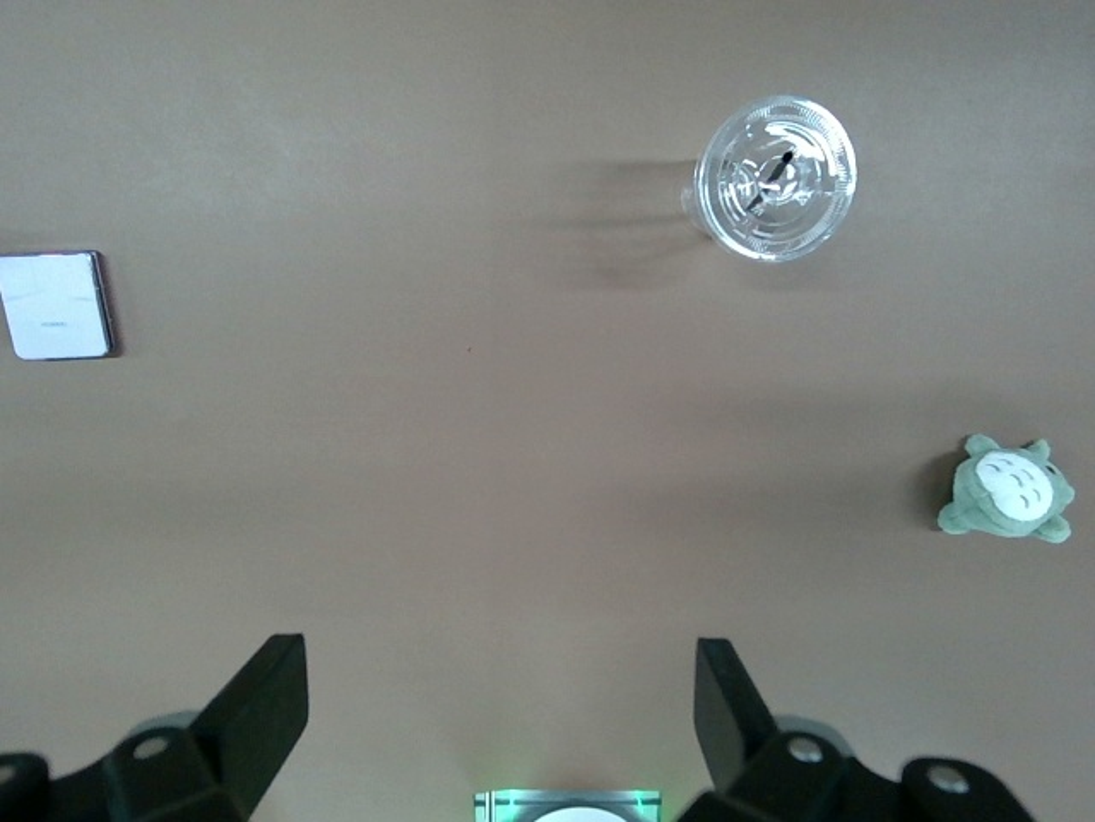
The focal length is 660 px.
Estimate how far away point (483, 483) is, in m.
0.60
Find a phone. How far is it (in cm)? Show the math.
Location: (55, 307)
Edge pixels: (54, 251), (60, 361)
Size in the image = √((60 - 54)² + (361 - 251)²) = 110 px
Real size ≈ 8.9 cm
Depth = focal length · real size / size in the image = 660 · 8.9 / 110 = 53.4 cm
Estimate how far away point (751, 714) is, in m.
0.12
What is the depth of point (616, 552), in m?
0.63
